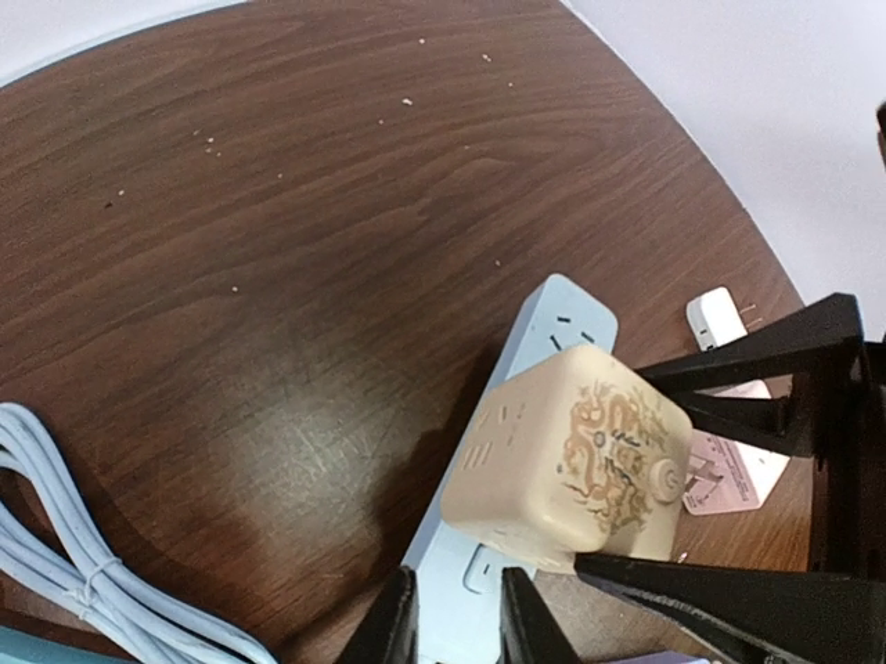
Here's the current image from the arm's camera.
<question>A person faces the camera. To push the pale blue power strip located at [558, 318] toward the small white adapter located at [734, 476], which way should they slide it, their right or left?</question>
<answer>left</answer>
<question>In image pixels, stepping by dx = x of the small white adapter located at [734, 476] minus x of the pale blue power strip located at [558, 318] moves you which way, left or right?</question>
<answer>right</answer>
